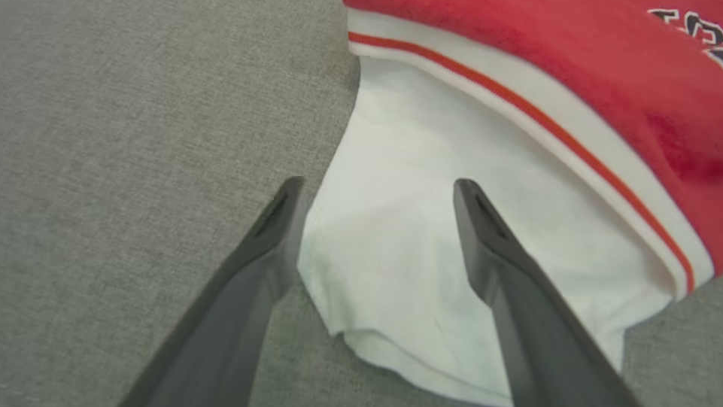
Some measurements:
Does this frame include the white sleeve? Yes.
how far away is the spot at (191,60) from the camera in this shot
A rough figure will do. 16 cm.
